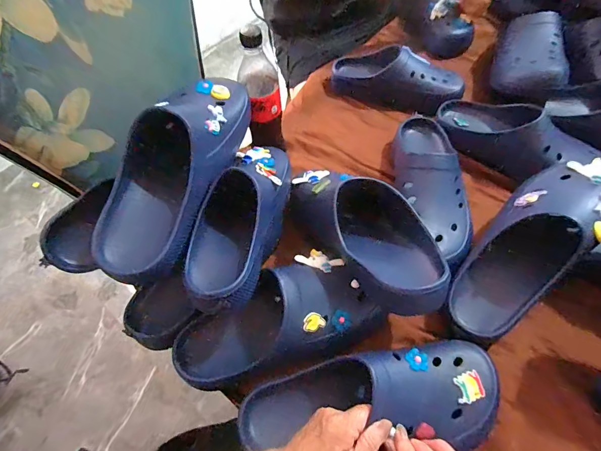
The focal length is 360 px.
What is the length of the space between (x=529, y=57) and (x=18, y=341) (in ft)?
4.91

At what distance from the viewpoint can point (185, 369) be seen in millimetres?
446

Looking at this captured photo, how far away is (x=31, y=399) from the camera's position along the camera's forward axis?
3.359ft

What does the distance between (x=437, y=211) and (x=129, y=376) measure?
3.254ft

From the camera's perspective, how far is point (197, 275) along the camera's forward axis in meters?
0.42

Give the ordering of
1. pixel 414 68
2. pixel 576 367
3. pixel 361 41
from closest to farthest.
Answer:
pixel 576 367
pixel 414 68
pixel 361 41

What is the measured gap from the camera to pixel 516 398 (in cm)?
43.1

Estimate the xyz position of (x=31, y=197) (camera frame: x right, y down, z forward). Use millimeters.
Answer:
(-1041, -108, 1408)

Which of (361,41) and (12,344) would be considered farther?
(12,344)

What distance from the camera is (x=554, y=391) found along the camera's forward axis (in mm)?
421

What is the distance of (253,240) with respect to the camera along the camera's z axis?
0.42m

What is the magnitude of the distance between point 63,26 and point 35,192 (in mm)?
1212

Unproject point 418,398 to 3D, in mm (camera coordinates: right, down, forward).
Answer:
(124, 181, 382)

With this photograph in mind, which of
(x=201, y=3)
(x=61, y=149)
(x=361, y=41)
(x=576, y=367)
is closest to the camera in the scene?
(x=576, y=367)

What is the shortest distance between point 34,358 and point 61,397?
161mm

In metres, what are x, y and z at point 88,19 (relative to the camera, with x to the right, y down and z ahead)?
(-0.279, -0.270, 0.480)

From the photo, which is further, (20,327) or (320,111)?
(20,327)

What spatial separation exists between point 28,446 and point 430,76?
1.33 metres

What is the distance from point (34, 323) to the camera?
1144 millimetres

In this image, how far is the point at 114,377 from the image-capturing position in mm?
1061

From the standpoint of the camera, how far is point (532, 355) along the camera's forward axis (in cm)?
44.5

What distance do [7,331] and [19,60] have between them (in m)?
1.05

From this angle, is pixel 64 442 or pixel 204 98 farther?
pixel 64 442
